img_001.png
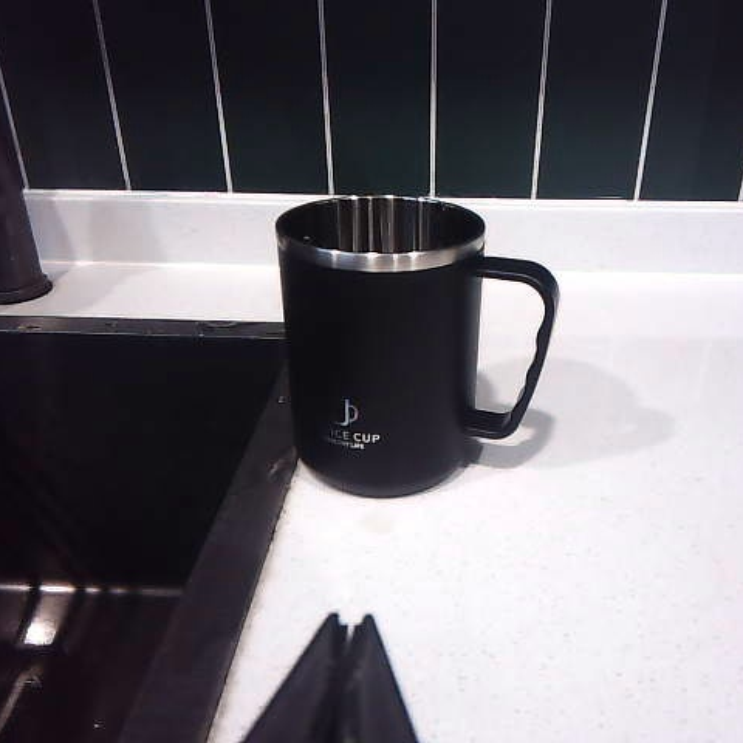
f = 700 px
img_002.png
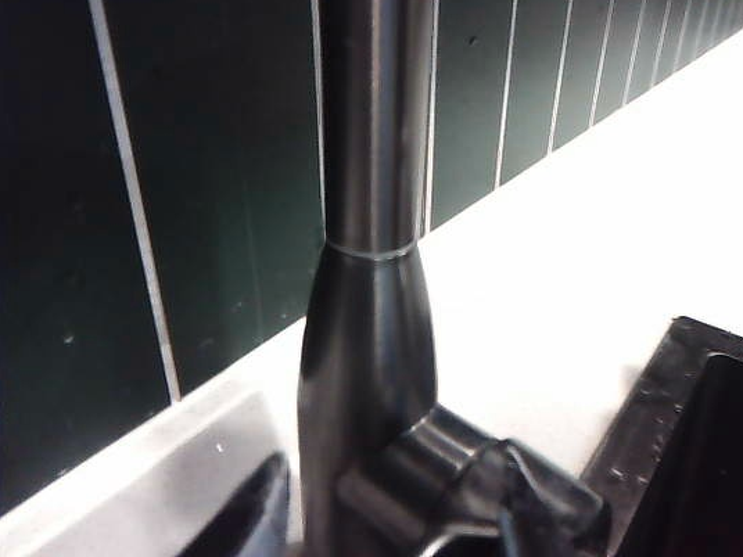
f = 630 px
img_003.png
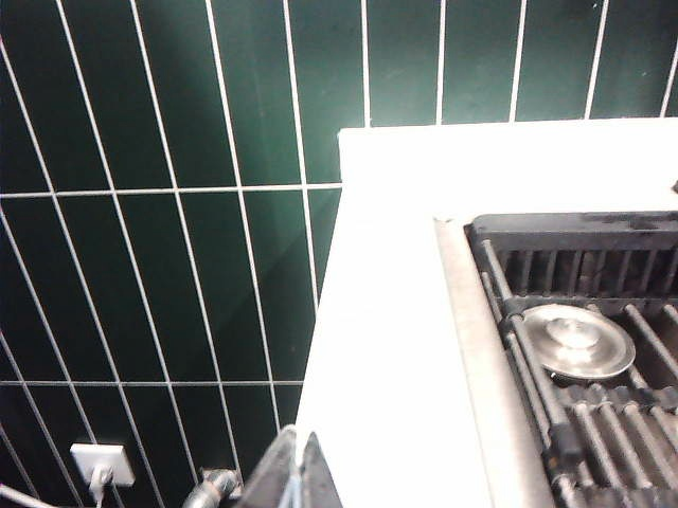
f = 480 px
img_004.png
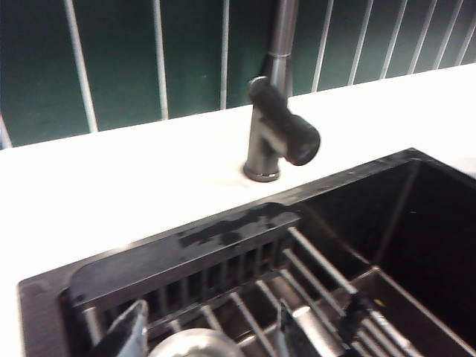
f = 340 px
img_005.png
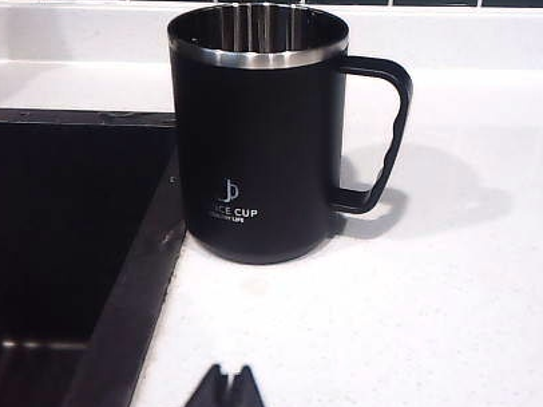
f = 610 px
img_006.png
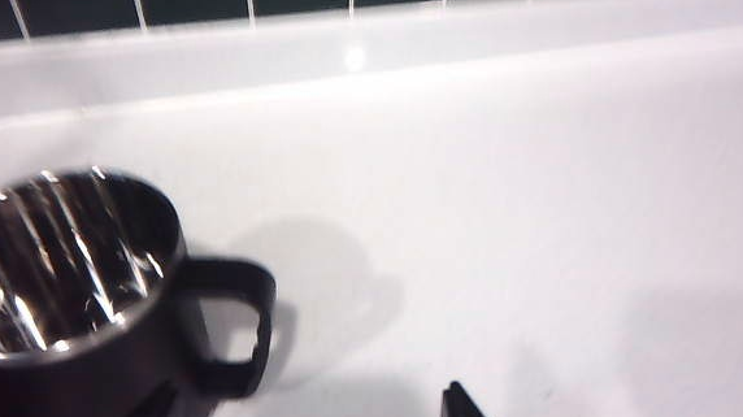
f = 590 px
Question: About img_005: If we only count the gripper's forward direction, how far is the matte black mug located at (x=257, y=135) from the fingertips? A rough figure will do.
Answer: about 17cm

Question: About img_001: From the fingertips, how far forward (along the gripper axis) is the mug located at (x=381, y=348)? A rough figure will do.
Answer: about 17cm

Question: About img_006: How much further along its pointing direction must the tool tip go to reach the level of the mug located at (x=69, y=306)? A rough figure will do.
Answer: about 12cm

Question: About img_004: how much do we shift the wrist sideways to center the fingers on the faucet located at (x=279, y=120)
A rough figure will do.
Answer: right: 4cm

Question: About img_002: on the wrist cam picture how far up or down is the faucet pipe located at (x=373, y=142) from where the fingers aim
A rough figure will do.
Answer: up: 3cm

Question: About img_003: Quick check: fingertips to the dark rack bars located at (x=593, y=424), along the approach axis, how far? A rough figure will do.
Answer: about 16cm

